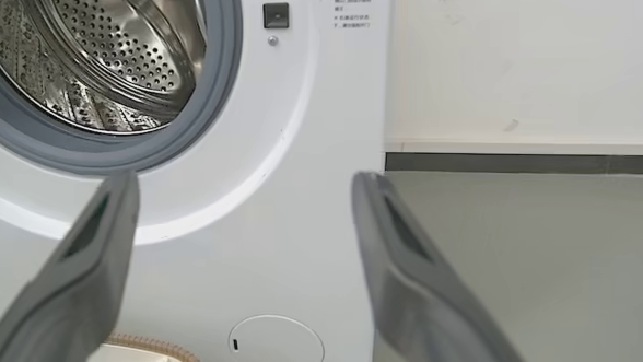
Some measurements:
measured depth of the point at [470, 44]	1056mm
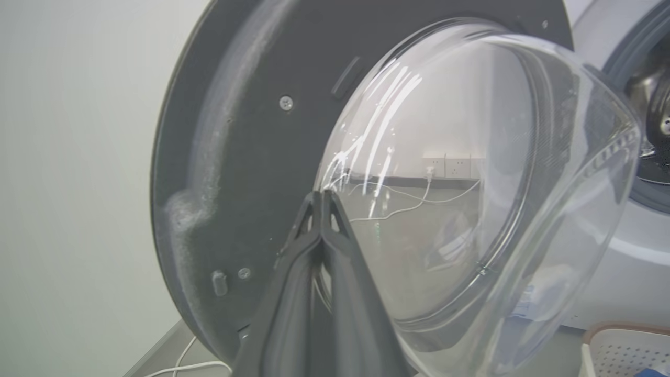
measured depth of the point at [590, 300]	450mm
